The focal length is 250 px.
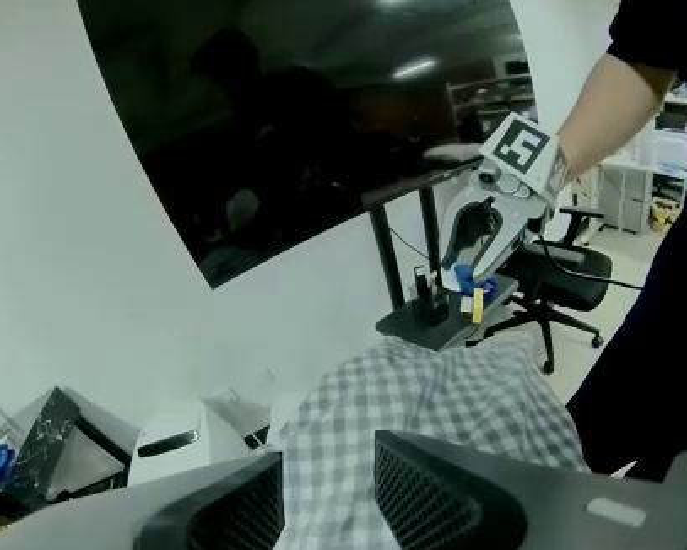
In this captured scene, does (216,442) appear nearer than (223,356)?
Yes

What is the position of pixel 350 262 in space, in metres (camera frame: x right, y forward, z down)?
(0.028, 1.068, -0.054)

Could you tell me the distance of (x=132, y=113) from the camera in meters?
0.302

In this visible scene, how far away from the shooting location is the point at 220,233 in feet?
1.365

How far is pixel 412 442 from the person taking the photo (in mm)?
75

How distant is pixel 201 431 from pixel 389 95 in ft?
3.640

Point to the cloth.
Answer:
(456, 397)

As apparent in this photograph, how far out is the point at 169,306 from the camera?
78.2 cm

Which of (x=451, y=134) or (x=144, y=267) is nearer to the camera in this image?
(x=451, y=134)

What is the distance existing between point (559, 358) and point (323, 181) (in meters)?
1.420

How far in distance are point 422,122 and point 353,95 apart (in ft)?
0.593

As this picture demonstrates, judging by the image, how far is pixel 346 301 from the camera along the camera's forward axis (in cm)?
111.2

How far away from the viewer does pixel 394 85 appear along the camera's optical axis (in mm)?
496

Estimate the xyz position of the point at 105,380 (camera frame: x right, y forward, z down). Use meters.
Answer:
(-0.939, 0.709, 0.384)

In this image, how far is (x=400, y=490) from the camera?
68mm

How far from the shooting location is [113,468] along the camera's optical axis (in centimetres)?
71.9

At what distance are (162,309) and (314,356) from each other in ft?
2.184

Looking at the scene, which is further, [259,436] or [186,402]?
[259,436]
